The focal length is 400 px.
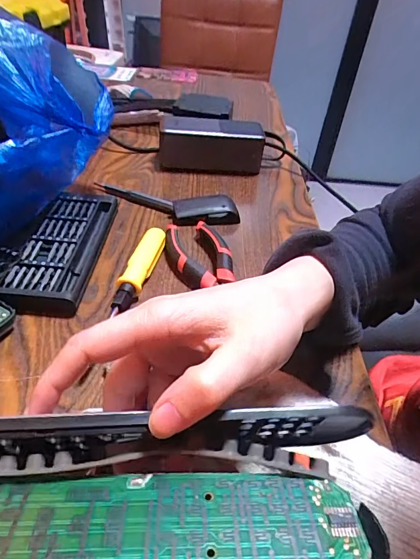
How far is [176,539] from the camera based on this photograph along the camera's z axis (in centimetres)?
13.5

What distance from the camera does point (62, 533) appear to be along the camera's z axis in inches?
5.32

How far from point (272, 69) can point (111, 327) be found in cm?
119.9

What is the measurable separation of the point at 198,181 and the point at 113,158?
0.113 metres

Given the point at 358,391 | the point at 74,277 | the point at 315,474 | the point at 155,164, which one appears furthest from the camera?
the point at 155,164

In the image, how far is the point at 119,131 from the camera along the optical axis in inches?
21.79

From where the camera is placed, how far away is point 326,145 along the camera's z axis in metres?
1.767

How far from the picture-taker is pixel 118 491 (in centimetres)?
15.0

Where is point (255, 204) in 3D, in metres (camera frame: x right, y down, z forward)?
(0.052, -0.087, 0.459)

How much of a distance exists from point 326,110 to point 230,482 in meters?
1.693

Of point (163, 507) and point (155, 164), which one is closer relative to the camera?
point (163, 507)

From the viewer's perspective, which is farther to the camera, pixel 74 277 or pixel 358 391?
pixel 74 277

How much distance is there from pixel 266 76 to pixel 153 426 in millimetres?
1207

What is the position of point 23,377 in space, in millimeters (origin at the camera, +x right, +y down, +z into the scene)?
(-121, 64, 259)

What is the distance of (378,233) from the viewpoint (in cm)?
31.0

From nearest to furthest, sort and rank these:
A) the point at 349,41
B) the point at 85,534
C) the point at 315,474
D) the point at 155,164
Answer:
the point at 85,534 → the point at 315,474 → the point at 155,164 → the point at 349,41

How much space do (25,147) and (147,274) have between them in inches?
5.39

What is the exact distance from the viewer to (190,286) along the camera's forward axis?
0.338 metres

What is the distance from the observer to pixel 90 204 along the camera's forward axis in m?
0.394

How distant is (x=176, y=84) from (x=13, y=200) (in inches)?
19.76

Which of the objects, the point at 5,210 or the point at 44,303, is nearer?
the point at 44,303

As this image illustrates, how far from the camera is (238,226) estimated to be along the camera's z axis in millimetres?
417

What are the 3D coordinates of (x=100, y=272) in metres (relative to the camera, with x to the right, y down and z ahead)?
(-0.095, -0.006, 0.344)
